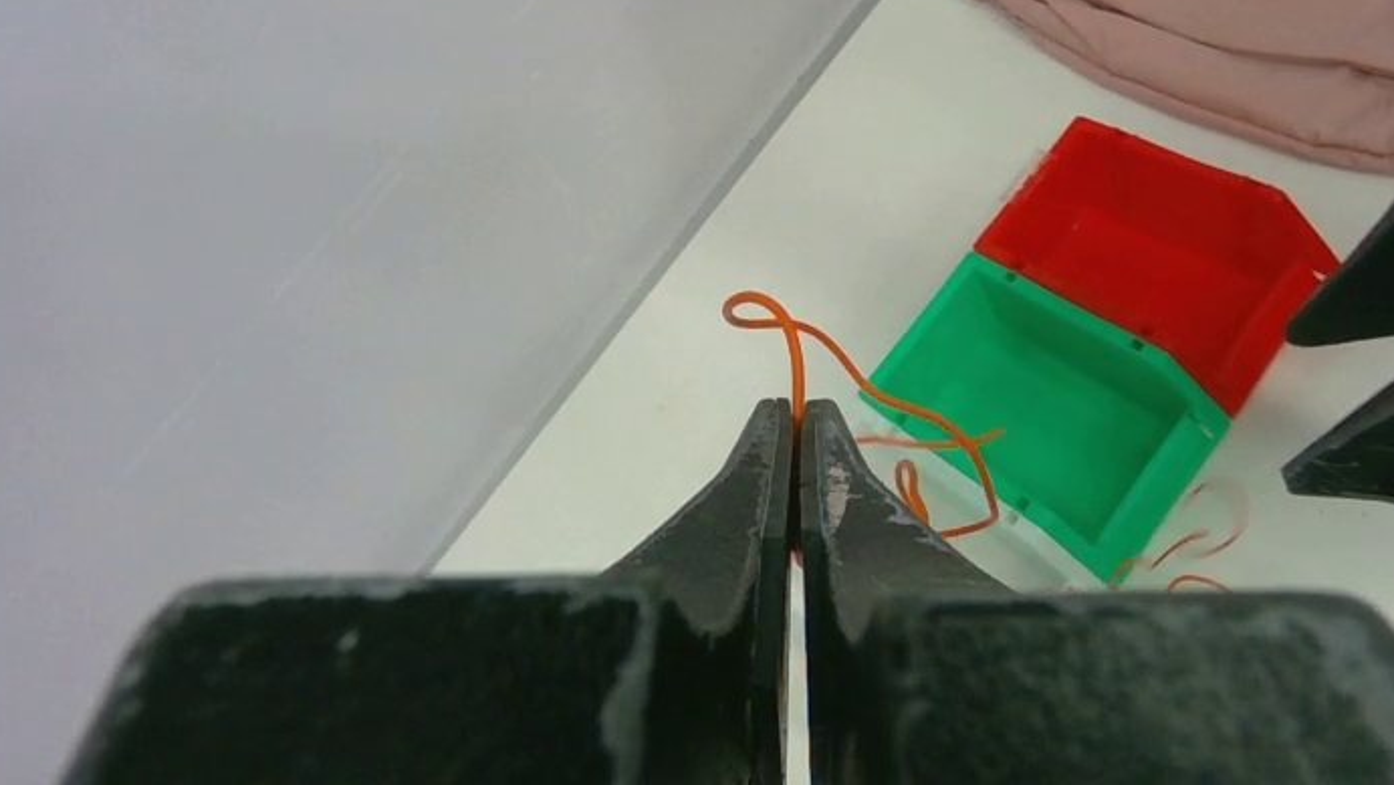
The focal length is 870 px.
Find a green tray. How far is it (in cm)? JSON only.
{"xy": [1007, 360], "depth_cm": 60.0}
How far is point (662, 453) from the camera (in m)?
0.67
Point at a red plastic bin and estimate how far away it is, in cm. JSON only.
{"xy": [1173, 245], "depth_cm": 59.4}
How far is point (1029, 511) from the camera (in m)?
0.47
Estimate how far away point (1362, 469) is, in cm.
29.3
